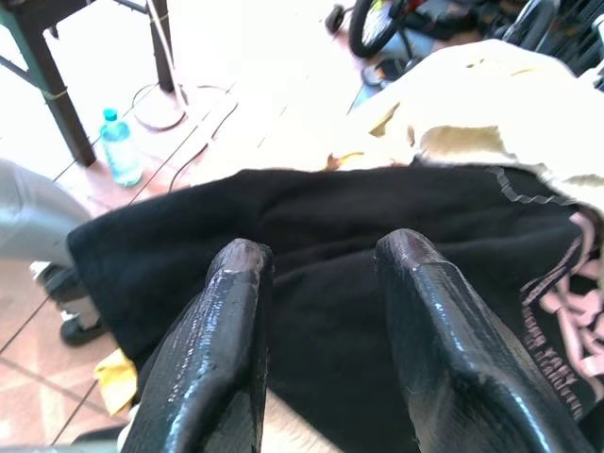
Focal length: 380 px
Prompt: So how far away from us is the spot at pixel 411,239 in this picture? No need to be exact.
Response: That's 9 cm.

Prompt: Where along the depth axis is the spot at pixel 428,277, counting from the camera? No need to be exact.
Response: I'd say 7 cm.

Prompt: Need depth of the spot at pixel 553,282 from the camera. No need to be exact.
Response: 20 cm.

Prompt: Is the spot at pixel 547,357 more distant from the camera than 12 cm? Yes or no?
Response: yes

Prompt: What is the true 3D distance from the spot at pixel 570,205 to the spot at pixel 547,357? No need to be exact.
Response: My estimate is 8 cm.

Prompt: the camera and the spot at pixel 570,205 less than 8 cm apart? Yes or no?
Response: no

